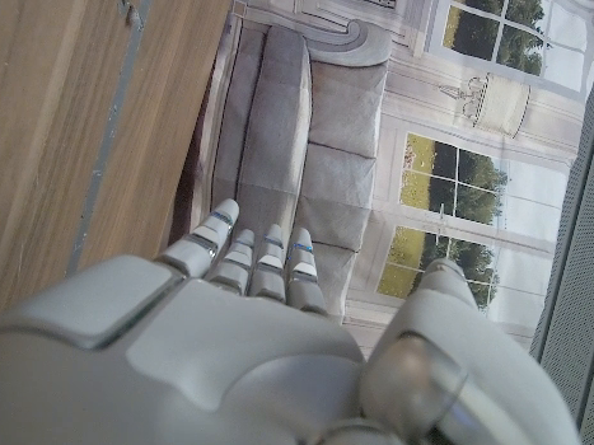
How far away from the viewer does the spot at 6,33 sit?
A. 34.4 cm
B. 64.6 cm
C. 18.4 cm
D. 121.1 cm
C. 18.4 cm
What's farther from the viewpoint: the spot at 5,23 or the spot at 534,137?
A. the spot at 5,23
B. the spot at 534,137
B. the spot at 534,137
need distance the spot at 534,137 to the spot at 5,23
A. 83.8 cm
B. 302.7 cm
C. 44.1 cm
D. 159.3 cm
A. 83.8 cm
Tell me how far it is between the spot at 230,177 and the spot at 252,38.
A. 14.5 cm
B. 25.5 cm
B. 25.5 cm
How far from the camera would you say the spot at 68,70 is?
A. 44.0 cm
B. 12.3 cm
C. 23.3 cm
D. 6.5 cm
C. 23.3 cm
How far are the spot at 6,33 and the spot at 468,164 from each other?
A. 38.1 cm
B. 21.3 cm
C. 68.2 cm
C. 68.2 cm
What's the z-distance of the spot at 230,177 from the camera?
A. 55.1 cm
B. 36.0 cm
A. 55.1 cm
